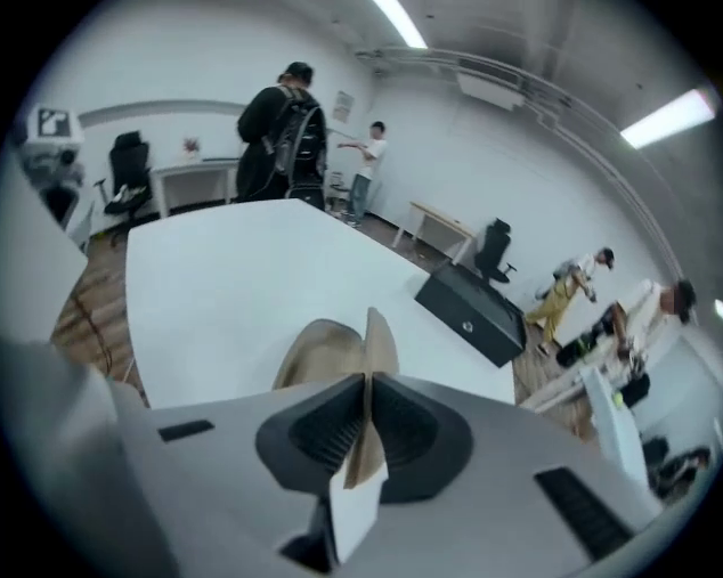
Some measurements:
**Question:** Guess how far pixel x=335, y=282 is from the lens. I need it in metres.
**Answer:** 0.353m, roughly.

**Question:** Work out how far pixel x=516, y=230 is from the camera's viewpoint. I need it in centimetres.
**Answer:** That's 215.0cm.

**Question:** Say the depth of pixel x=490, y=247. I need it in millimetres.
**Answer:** The camera is 2260mm from pixel x=490, y=247.

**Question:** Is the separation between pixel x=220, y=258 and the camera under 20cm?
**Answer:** no

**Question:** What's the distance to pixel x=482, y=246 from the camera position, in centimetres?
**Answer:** Pixel x=482, y=246 sits about 236.2cm away.

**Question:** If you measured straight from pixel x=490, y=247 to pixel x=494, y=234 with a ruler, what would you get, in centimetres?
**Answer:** Close to 23.2cm.

